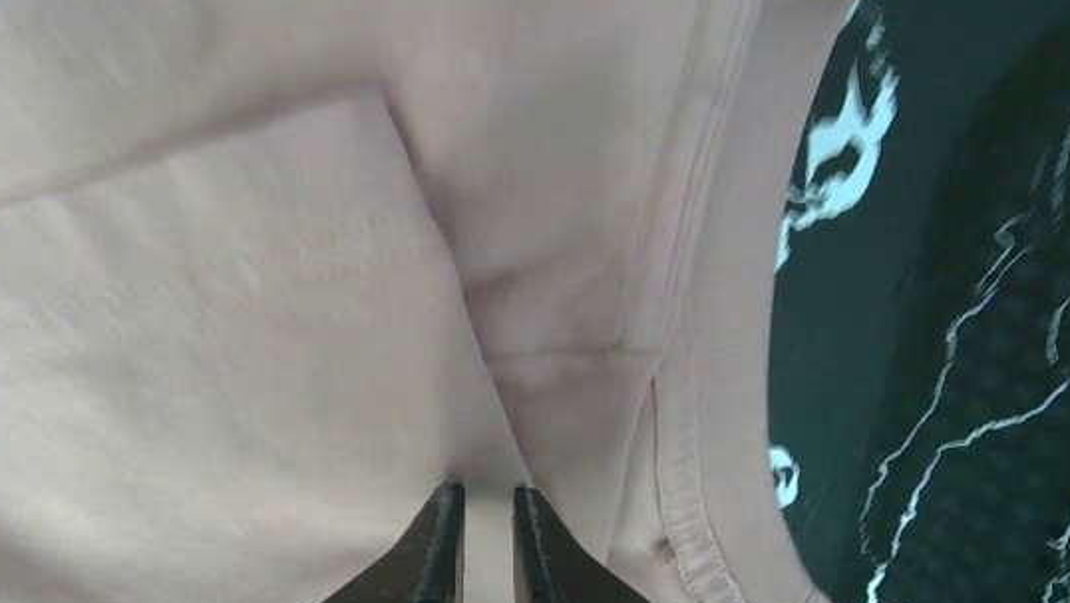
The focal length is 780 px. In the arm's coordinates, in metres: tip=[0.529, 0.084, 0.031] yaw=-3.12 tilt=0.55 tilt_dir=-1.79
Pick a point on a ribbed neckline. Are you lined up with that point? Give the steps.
Ribbed neckline: at (726, 313)
Going straight down, the gripper lands at: (480, 482)
Offset right in the picture ≈ 0.052 m
Offset up in the picture ≈ 0.032 m
Picture right, in the arm's axes = (cos(yaw), sin(yaw)) = (cos(-3.12), sin(-3.12)) = (-1.000, -0.022)
Picture up, in the arm's axes = (-sin(yaw), cos(yaw)) = (0.022, -1.000)
Move = offset right · picture right + offset up · picture up = 0.052 · (-1.000, -0.022) + 0.032 · (0.022, -1.000) = (-0.051, -0.033) m
New position = tip + move = (0.529, 0.084) + (-0.051, -0.033) = (0.478, 0.051) m
Distance to move = √((-0.051)² + (-0.033)²) = 0.061 m
Lined up (within 0.02 m)? 0.061 ≥ 0.02, so no
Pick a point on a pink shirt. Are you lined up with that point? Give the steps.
Pink shirt: at (150, 313)
Going straight down, the gripper lands at: (480, 482)
Offset right in the picture ≈ -0.057 m
Offset up in the picture ≈ 0.038 m
Picture right, in the arm's axes = (cos(yaw), sin(yaw)) = (cos(-3.12), sin(-3.12)) = (-1.000, -0.022)
Picture up, in the arm's axes = (-sin(yaw), cos(yaw)) = (0.022, -1.000)
Move = offset right · picture right + offset up · picture up = -0.057 · (-1.000, -0.022) + 0.038 · (0.022, -1.000) = (0.058, -0.037) m
New position = tip + move = (0.529, 0.084) + (0.058, -0.037) = (0.587, 0.047) m
Distance to move = √(0.058² + (-0.037)²) = 0.069 m
Lined up (within 0.02 m)? 0.069 ≥ 0.02, so no
